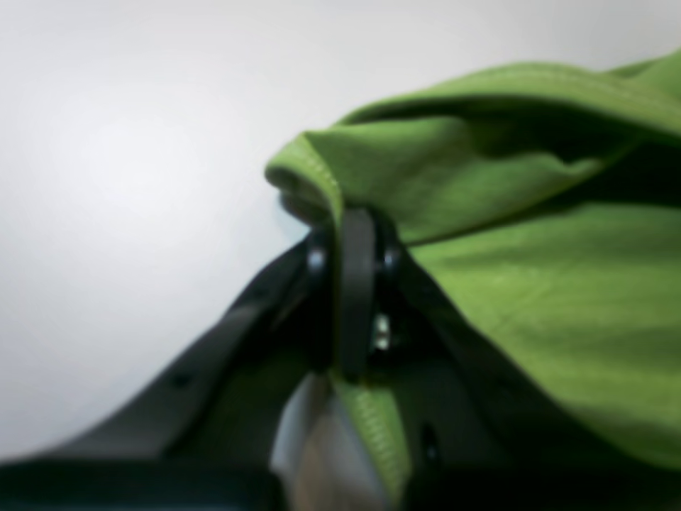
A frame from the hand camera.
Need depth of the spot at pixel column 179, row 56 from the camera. That's 13.0 cm.
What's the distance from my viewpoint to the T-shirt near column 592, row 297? The T-shirt near column 592, row 297 sits about 12.4 cm away.
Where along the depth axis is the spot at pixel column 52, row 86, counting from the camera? The camera is 12.3 cm from the spot at pixel column 52, row 86.
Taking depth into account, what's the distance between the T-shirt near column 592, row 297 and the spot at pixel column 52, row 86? Estimated: 18.7 cm.
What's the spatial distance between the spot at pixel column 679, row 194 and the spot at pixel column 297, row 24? Estimated: 14.6 cm.
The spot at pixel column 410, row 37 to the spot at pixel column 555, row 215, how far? Just about 8.3 cm.
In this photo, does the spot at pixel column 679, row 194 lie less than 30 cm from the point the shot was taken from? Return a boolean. true
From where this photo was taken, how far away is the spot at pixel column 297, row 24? Its depth is about 13.7 cm.
